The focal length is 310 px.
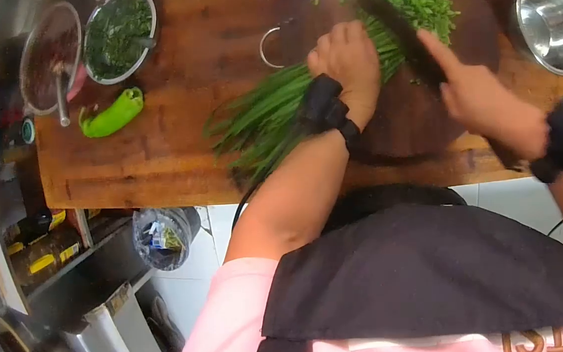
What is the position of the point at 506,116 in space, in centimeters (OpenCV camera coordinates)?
(20.9, -5.6, 22.7)

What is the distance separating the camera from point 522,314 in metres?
0.123

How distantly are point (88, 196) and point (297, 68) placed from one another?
0.483m

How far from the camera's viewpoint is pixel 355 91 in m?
0.334

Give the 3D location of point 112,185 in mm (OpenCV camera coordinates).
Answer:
(-325, 20, 518)

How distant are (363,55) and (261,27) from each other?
0.564ft

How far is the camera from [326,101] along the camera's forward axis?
0.310m

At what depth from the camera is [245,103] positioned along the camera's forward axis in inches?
17.19

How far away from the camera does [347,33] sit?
0.342 meters

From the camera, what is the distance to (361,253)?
19.2 centimetres

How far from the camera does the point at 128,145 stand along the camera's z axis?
0.494 meters

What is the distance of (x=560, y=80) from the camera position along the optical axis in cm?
36.8

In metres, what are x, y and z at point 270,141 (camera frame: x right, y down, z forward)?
(-0.015, -0.047, 0.423)

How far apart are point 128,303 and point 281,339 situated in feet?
3.199

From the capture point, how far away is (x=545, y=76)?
14.43 inches
